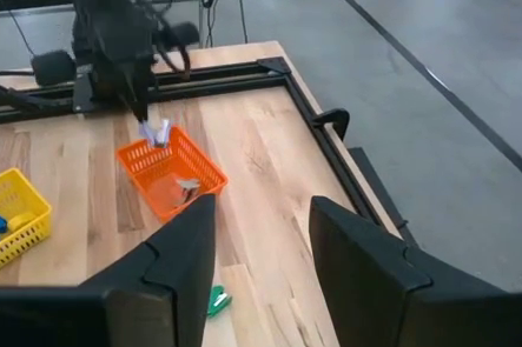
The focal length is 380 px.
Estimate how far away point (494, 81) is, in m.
2.333
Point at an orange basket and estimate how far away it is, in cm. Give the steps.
Location: (158, 166)
Edge pixels: (140, 191), (200, 150)
Size in the image = sqrt((200 - 140)**2 + (191 - 150)**2) = 73 px
Actual size ~ 11.8 cm
Depth = focal length * actual size / size in the image = 380 * 11.8 / 73 = 61.4 cm
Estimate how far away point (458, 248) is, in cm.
150.6
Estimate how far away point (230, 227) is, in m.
0.568
